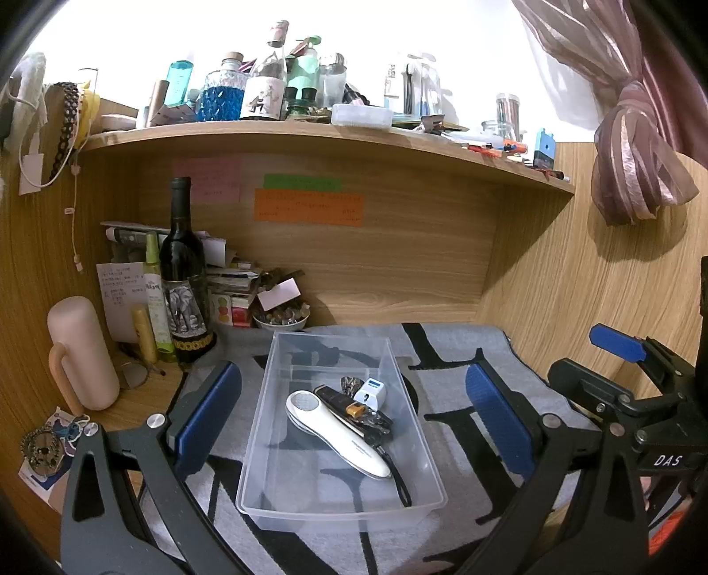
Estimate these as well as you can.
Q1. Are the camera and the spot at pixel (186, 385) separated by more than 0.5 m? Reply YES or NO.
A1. NO

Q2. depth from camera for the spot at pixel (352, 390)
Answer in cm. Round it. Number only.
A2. 35

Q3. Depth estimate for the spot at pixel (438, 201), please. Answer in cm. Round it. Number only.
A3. 53

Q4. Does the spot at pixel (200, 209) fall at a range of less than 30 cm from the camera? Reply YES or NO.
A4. NO

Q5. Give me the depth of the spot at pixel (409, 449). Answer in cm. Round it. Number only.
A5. 24

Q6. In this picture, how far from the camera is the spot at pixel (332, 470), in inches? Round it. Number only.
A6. 10

